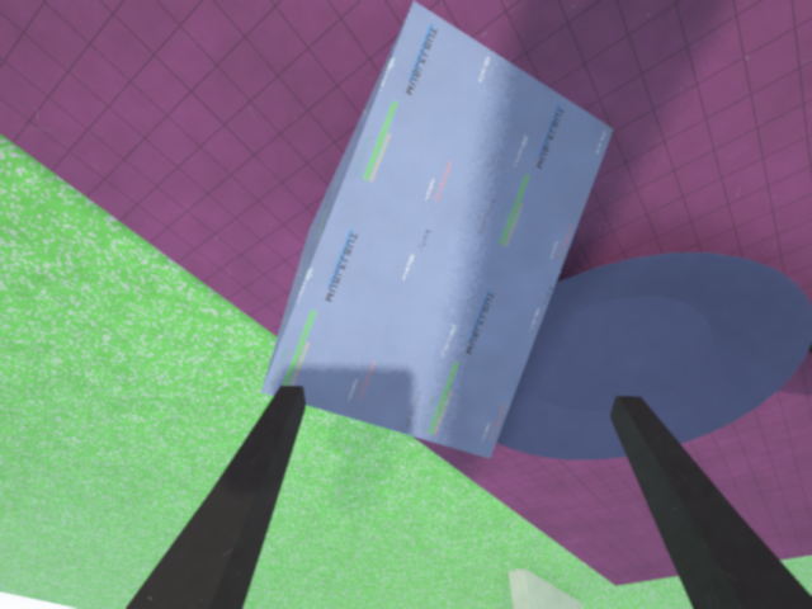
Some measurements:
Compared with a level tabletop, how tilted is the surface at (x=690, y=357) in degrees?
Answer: 0
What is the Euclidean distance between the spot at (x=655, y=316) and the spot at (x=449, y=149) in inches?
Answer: 7
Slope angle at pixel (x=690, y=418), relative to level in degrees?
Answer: 24
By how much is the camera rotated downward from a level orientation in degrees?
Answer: 46
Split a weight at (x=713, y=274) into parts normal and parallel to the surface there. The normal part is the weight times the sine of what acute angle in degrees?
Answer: 66
